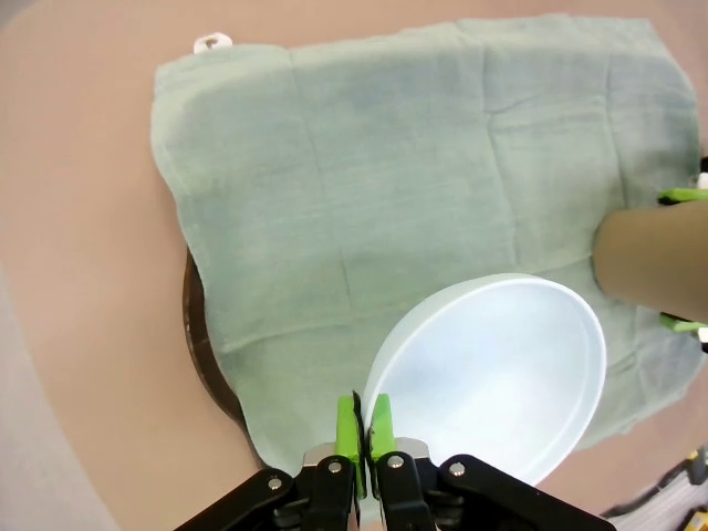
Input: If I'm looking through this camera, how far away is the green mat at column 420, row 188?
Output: 23.4 cm
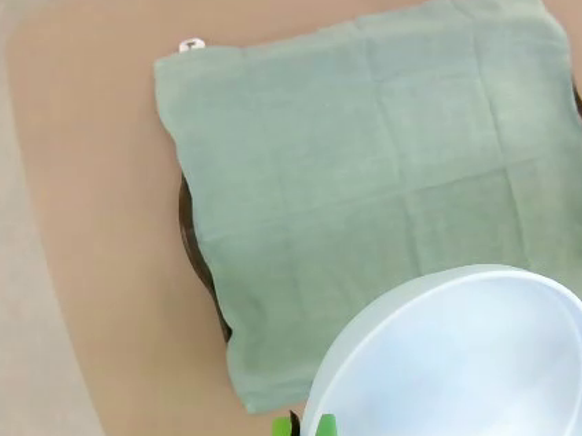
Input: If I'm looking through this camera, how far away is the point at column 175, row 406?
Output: 47.8 cm
